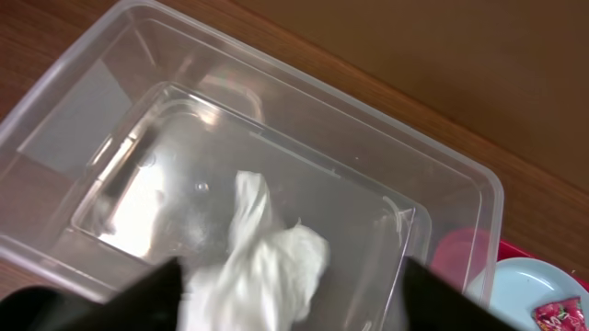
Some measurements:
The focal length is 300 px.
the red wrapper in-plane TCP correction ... right 269mm and down 199mm
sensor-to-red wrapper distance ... 303mm
